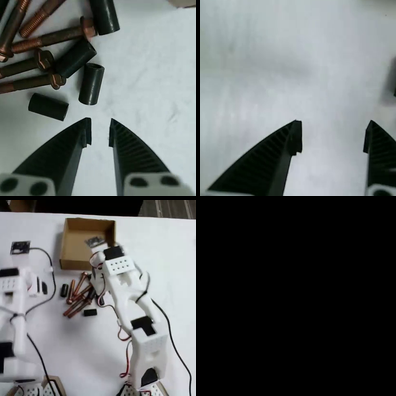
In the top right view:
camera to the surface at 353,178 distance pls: Roughly 18.6 cm.
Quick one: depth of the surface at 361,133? Roughly 17.9 cm.
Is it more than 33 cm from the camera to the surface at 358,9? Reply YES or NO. NO.
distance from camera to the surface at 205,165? Roughly 19.5 cm.
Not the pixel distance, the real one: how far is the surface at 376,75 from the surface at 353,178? Roughly 9.0 cm.
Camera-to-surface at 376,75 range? Roughly 16.9 cm.
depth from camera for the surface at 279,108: Roughly 18.1 cm.
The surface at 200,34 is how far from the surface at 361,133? Roughly 15.3 cm.
